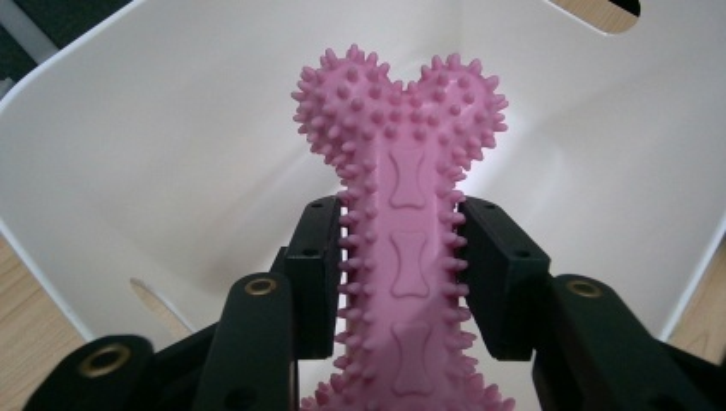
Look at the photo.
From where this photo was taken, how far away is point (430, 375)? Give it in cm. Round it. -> The camera depth at point (430, 375) is 7 cm.
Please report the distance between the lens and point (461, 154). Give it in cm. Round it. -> The z-distance from the camera to point (461, 154) is 8 cm.
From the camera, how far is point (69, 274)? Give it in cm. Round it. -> Point (69, 274) lies at roughly 10 cm from the camera.
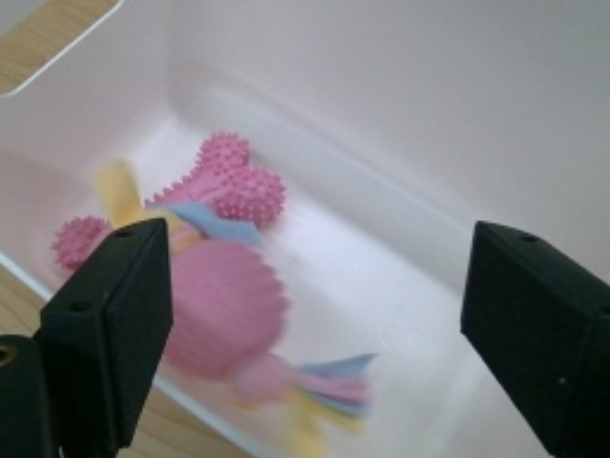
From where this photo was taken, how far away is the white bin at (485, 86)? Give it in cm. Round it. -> The camera depth at the white bin at (485, 86) is 23 cm.
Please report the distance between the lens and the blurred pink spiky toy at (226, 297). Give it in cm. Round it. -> The z-distance from the camera to the blurred pink spiky toy at (226, 297) is 24 cm.
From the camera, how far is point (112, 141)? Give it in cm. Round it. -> Point (112, 141) lies at roughly 28 cm from the camera.
